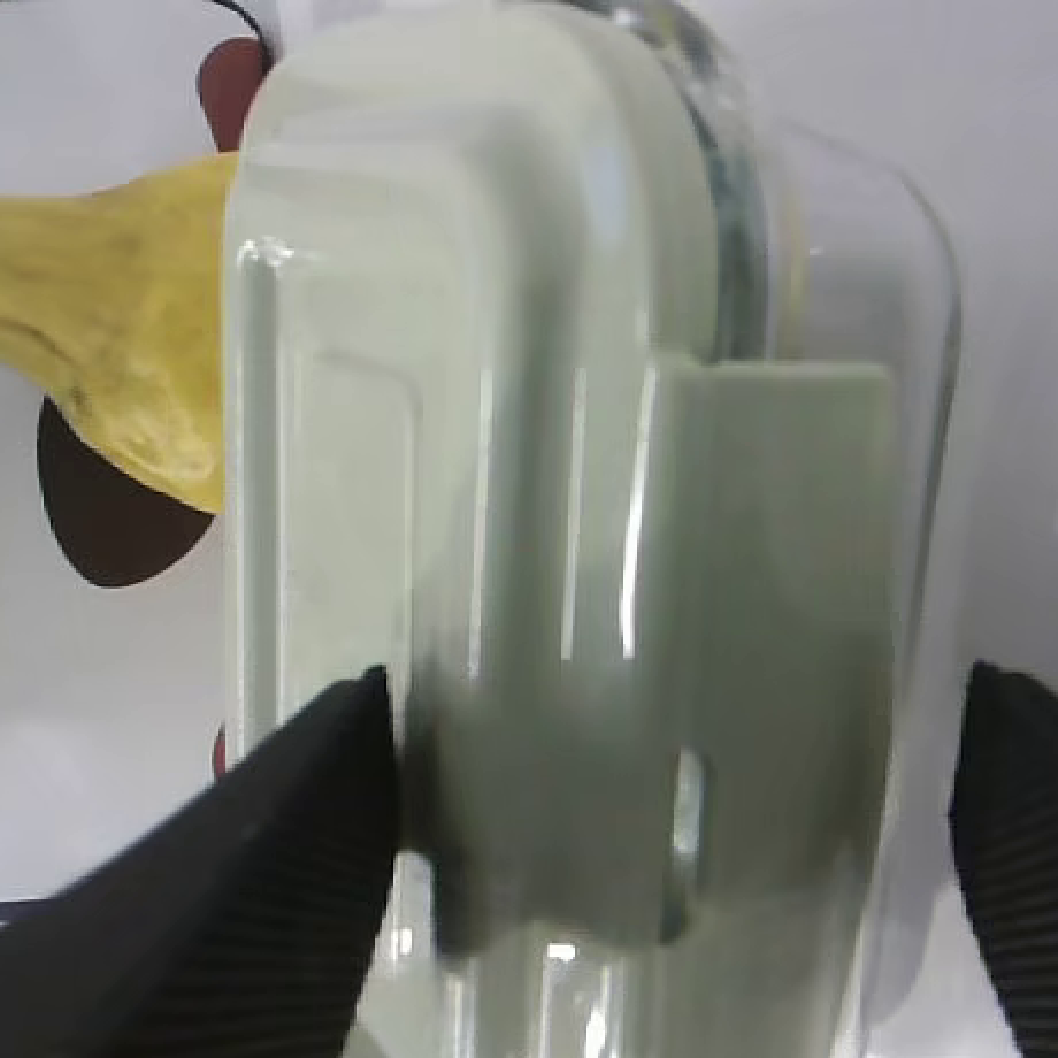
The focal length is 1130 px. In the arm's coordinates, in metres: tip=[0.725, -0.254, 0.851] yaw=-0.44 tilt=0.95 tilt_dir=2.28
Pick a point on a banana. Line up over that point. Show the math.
Banana: at (90, 293)
Going straight down, the gripper lands at: (675, 747)
Error right in the picture ~ -0.152 m
Error up in the picture ~ 0.059 m
Picture right, in the arm's axes = (cos(yaw), sin(yaw)) = (cos(-0.44), sin(-0.44)) = (0.905, -0.426)
Picture up, in the arm's axes = (-sin(yaw), cos(yaw)) = (0.426, 0.905)
Move = error right * picture right + error up * picture up = -0.152 * (0.905, -0.426) + 0.059 * (0.426, 0.905) = (-0.112, 0.118) m
New position = tip + move = (0.725, -0.254) + (-0.112, 0.118) = (0.613, -0.136) m
Distance to move = sqrt((-0.112)**2 + 0.118**2) = 0.163 m
Lined up already (within 0.02 m)? 0.163 >= 0.02, so no
